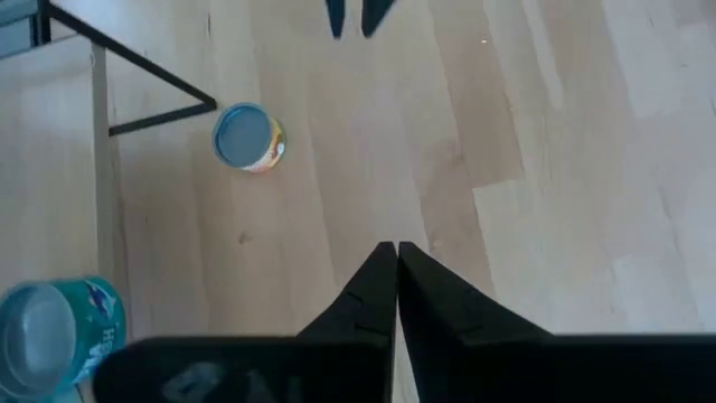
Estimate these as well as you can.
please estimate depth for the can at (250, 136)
0.354 m or so.

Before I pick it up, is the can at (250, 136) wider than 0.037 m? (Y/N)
Y

